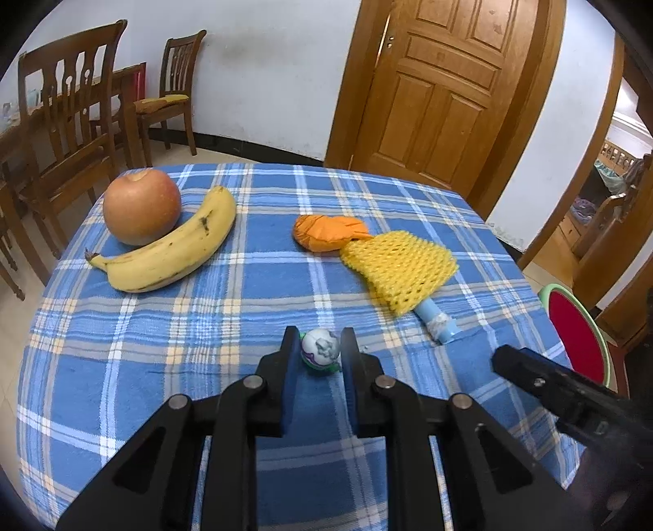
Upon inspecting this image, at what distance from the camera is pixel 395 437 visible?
2.18 inches

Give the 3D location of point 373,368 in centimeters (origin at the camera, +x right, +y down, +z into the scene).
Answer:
(1.9, 3.7, 8.8)

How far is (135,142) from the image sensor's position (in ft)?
2.687

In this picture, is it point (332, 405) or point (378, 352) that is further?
point (378, 352)

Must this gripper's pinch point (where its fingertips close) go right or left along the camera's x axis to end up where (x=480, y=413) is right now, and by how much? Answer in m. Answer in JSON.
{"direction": "right", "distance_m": 0.048}

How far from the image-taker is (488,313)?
0.207 m

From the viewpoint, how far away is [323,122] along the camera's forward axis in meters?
1.189

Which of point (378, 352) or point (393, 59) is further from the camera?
point (393, 59)

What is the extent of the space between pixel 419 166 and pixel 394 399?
5.116ft

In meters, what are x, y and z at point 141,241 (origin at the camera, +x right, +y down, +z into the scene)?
(-0.149, -0.024, 0.165)

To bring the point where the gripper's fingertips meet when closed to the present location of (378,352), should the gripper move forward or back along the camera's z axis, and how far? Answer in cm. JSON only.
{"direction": "forward", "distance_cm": 3.2}

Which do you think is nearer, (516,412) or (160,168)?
(516,412)

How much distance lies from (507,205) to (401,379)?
137.7 cm

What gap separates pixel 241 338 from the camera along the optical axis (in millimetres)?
151

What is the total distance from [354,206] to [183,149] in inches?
72.52

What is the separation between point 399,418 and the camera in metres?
0.062

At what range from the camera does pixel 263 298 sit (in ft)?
0.574

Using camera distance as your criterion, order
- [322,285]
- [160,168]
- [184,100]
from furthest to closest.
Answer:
[184,100]
[160,168]
[322,285]

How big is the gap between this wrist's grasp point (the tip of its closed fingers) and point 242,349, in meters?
0.055

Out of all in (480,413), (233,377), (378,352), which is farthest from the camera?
(378,352)

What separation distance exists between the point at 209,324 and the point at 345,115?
1.288 m

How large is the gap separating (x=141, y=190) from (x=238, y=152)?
1.575 m

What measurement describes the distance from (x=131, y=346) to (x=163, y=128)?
78.80 inches

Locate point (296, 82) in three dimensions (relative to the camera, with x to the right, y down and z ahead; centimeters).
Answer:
(-14.9, -100.9, 106.4)

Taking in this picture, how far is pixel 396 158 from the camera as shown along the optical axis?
54.77 inches

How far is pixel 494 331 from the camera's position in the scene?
0.192 m

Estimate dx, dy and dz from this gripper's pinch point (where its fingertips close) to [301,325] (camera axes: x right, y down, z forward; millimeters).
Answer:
(-15, 2, 36)
